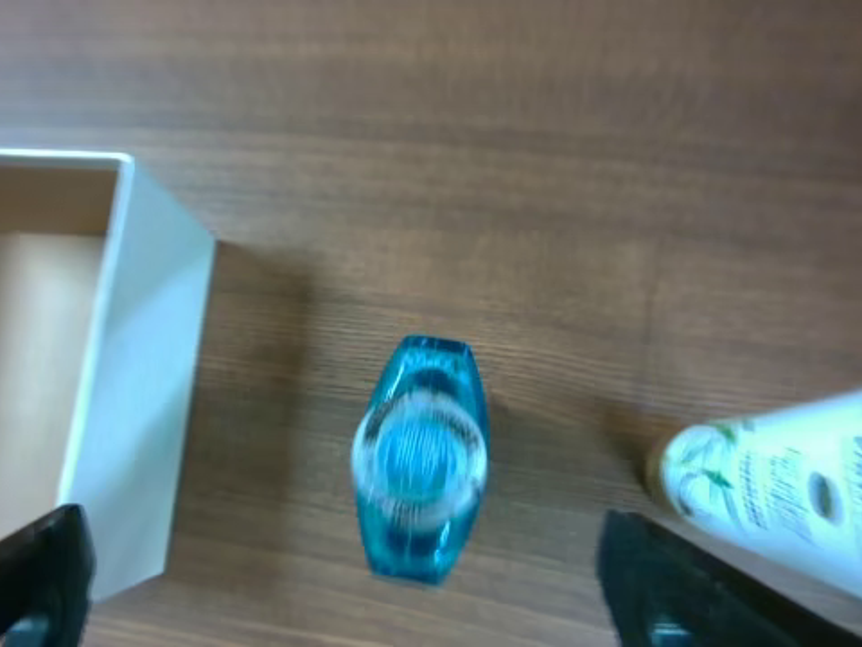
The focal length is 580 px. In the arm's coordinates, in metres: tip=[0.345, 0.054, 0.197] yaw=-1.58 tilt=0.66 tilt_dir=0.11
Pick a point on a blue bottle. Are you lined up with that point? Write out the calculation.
Blue bottle: at (422, 432)
Spot straight below the gripper: (374, 513)
Gap right in the picture ≈ 0.012 m
Gap up in the picture ≈ 0.018 m
Picture right, in the arm's axes = (cos(yaw), sin(yaw)) = (cos(-1.58), sin(-1.58)) = (-0.009, -1.000)
Picture up, in the arm's axes = (-sin(yaw), cos(yaw)) = (1.000, -0.009)
Move = gap right × picture right + gap up × picture up = 0.012 × (-0.009, -1.000) + 0.018 × (1.000, -0.009) = (0.018, -0.012) m
New position = tip + move = (0.345, 0.054) + (0.018, -0.012) = (0.363, 0.042) m
Distance to move = √(0.018² + (-0.012)²) = 0.022 m
Lined up (within 0.02 m)? 0.022 ≥ 0.02, so no
